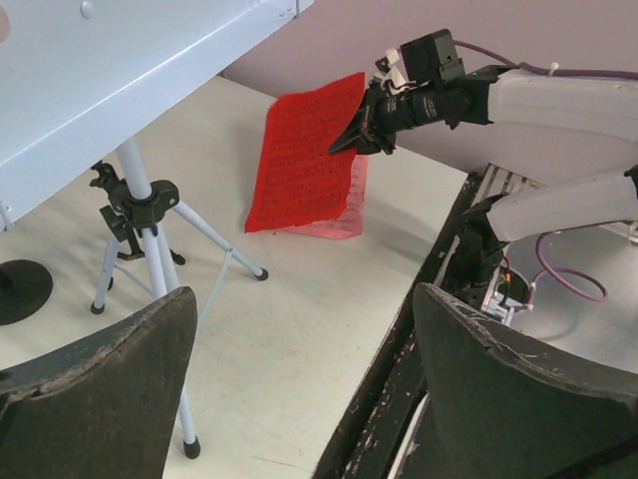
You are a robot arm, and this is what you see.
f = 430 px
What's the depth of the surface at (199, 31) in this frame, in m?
Around 0.305 metres.
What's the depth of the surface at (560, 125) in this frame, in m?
Around 0.487 metres.
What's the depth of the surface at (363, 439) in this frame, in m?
Around 0.554 metres.
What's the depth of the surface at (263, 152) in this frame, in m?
Around 0.824 metres.
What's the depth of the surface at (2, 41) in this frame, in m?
Around 0.190 metres.
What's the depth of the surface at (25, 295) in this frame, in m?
Around 0.626 metres.
